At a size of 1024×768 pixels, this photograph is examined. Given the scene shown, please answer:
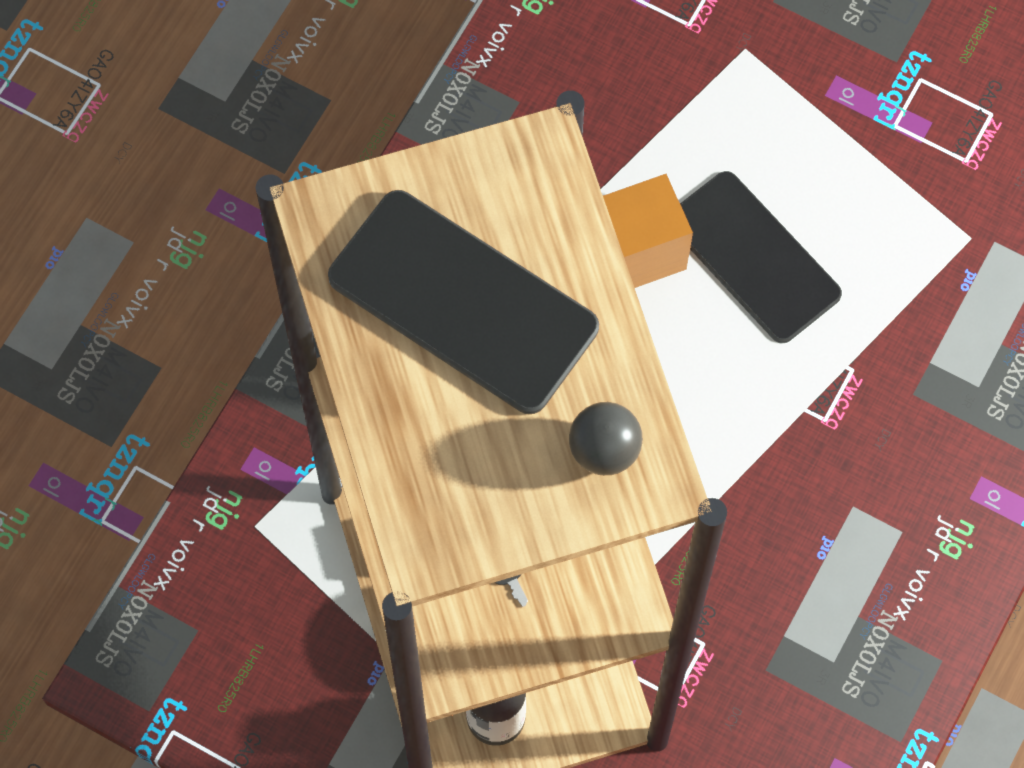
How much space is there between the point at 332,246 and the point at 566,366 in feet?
0.530

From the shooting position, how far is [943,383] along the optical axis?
2292 mm

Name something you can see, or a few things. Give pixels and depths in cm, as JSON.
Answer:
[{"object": "ball", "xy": [605, 438], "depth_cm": 156.8}]

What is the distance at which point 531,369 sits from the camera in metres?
1.618

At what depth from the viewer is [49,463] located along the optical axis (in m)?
3.106

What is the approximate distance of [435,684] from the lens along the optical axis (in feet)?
6.160

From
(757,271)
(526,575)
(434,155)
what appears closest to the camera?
(434,155)

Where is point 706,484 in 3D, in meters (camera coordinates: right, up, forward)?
(0.160, -0.083, 2.261)

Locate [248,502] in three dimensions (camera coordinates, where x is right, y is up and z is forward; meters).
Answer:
(-0.216, -0.097, 2.257)

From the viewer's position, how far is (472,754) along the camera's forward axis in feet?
7.131

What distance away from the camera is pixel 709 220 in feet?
7.647

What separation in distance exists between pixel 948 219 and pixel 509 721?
0.595 metres

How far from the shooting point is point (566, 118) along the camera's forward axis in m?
1.681

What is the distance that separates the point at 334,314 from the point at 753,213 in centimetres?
76.8

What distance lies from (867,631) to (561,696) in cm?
25.5

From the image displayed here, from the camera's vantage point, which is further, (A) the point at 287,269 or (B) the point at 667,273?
(B) the point at 667,273

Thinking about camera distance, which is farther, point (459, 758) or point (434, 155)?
point (459, 758)

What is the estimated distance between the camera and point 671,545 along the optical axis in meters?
2.243
